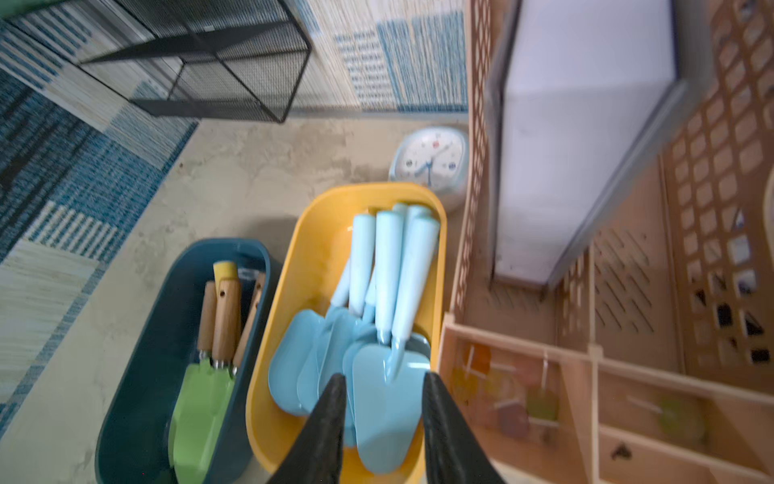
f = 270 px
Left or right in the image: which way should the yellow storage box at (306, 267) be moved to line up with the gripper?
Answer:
right
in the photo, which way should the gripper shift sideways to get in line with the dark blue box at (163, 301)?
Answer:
left
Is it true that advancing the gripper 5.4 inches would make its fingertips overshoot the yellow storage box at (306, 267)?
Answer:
no
